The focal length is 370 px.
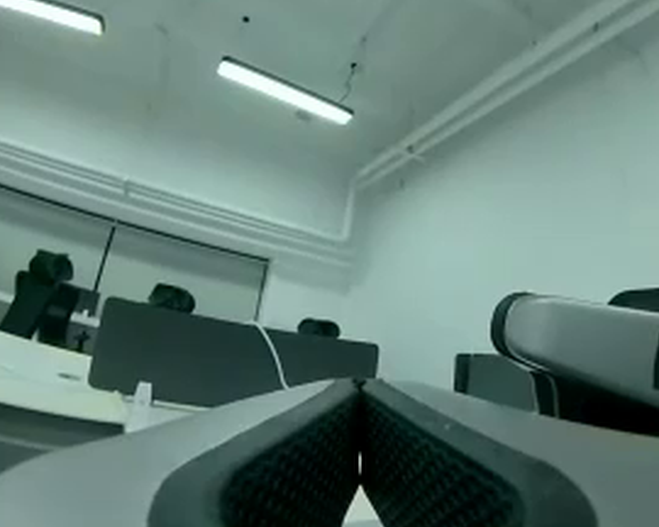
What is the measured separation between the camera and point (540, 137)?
2323 mm

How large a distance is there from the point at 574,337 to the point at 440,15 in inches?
118.85

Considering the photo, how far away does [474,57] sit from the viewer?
265.6 cm

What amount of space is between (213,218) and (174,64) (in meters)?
1.604

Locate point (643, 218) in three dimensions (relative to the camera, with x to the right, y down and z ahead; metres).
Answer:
(1.684, -0.187, 1.593)

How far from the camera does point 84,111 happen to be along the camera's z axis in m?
3.248

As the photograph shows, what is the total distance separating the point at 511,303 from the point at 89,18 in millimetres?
3185

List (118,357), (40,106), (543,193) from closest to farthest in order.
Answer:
(118,357) → (543,193) → (40,106)

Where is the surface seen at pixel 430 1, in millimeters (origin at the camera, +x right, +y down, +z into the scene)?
(734, -1911, 2213)

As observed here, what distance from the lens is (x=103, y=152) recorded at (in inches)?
130.51

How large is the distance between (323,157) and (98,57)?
271.0cm

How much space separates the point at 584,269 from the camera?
1.887 meters

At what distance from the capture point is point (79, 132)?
322.2 cm

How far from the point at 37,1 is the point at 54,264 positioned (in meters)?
2.016

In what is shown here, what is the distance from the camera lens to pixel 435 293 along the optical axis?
3053 mm

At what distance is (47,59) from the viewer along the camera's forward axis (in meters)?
3.085

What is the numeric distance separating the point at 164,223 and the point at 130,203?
1.316 feet

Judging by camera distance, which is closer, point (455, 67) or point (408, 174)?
point (455, 67)

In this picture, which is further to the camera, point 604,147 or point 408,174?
point 408,174

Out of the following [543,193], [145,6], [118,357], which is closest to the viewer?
[118,357]

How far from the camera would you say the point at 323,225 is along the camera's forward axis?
13.543 ft

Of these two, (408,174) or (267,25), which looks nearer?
(267,25)

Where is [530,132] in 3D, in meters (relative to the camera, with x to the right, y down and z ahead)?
(1.520, -0.953, 2.419)
